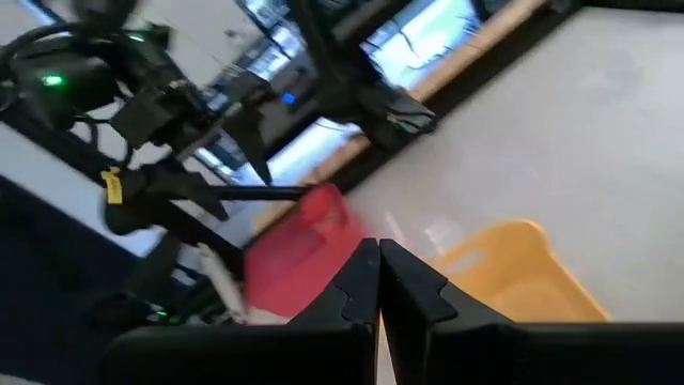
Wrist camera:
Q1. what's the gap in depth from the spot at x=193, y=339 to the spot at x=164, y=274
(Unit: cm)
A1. 165.3

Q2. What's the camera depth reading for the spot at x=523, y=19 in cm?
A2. 60.3

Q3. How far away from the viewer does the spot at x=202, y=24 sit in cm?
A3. 279.1

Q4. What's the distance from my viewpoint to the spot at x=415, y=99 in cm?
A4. 62.3

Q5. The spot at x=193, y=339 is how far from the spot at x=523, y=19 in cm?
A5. 72.7

